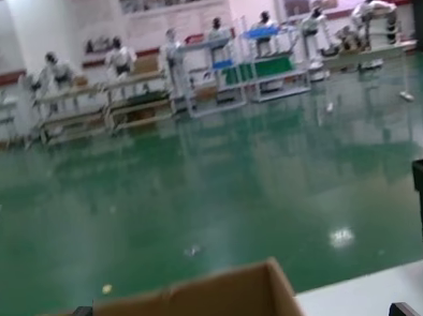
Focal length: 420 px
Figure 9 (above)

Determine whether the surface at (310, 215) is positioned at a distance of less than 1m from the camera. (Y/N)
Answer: N
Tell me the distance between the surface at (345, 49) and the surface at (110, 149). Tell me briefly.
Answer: Looks like 3.31m.
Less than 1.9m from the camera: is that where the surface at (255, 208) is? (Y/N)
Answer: N
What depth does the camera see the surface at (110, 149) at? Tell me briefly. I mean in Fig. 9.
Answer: About 5.82m.
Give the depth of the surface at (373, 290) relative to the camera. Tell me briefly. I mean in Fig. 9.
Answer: It's about 0.59m away.
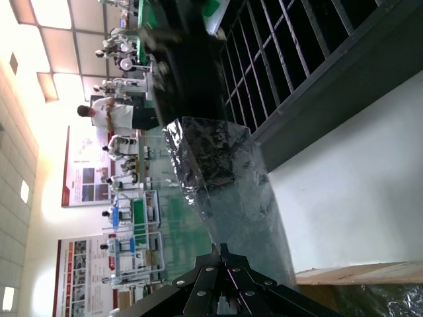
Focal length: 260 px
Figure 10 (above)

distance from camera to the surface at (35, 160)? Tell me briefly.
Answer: Estimated at 7.48m.
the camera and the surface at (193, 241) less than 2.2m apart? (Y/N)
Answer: N
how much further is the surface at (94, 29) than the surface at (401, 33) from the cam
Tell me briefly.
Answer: It's 6.49m farther away.
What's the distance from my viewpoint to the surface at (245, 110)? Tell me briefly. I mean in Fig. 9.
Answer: It's roughly 6.53m from the lens.
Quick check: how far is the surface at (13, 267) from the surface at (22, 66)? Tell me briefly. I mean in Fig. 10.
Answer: Approximately 5.04m.
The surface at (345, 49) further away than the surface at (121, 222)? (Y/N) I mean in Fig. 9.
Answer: Y
